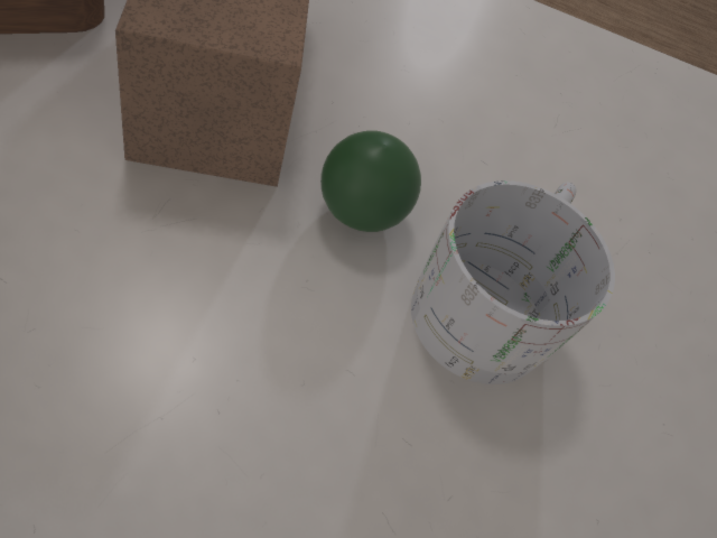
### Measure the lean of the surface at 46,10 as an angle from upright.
0°.

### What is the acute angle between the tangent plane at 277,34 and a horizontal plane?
0°.

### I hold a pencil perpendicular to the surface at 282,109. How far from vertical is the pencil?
90°.

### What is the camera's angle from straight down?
37°.

